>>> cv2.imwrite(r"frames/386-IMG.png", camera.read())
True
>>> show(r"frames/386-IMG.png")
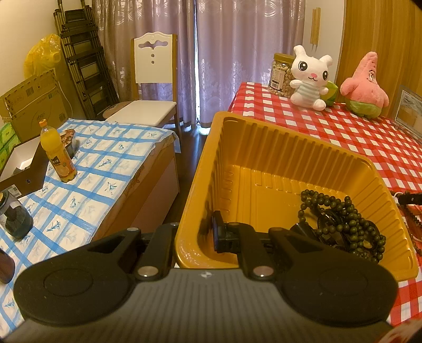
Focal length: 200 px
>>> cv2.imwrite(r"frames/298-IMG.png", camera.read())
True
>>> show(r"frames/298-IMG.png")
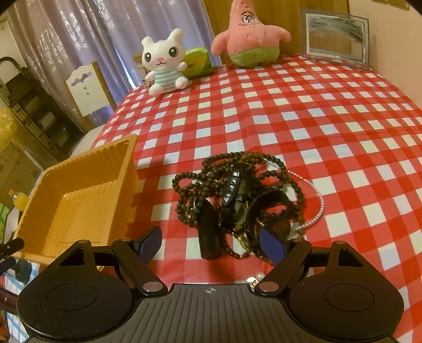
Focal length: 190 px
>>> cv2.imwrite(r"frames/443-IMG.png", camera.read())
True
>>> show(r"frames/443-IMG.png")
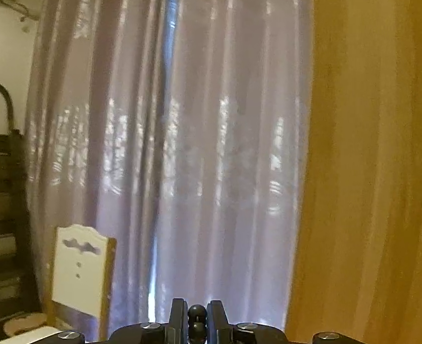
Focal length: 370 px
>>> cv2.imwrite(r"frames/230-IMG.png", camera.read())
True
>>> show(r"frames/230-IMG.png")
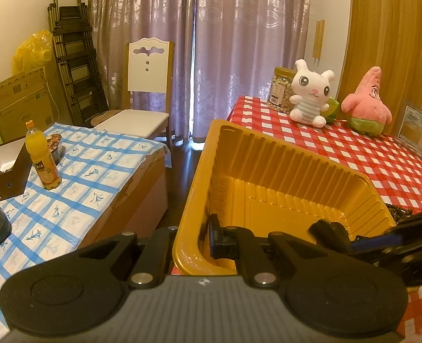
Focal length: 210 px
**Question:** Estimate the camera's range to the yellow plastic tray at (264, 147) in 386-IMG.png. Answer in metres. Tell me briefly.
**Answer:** 0.26 m or so.

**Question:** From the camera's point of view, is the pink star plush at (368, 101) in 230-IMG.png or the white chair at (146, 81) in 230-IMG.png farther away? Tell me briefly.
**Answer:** The white chair.

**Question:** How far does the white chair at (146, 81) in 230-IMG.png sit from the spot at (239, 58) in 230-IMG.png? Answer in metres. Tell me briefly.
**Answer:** It comes to 0.69 m.

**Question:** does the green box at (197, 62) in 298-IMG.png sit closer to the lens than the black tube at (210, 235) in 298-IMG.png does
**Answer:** No.

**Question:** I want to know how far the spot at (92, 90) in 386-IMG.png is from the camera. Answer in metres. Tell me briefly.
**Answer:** It's about 1.62 m away.

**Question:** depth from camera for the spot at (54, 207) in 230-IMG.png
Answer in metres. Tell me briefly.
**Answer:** About 0.57 m.

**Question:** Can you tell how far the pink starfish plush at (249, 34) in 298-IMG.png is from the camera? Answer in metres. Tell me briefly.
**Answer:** Somewhere near 0.42 m.

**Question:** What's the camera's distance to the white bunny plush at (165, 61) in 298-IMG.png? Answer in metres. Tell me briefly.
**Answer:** About 0.45 m from the camera.

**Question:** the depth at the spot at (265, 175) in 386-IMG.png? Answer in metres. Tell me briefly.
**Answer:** 0.27 m from the camera.

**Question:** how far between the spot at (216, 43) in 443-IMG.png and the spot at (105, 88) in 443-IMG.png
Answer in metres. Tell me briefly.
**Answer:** Looks like 0.66 m.

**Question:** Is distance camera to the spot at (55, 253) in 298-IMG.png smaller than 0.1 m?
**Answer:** No.

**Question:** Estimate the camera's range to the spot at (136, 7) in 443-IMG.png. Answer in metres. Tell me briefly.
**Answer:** It's about 1.86 m away.

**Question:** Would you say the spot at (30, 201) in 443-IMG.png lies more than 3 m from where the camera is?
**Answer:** No.

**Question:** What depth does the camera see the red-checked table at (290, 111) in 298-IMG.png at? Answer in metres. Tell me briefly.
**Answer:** I'd estimate 0.33 m.

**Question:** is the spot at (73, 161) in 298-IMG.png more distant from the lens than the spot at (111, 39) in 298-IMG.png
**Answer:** No.

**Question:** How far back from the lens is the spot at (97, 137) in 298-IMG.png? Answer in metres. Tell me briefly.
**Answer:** The depth is 0.47 m.

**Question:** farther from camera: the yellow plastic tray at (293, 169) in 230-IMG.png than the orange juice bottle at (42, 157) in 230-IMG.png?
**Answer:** No.

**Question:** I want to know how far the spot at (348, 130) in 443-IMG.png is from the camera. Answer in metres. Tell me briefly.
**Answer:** About 0.62 m.

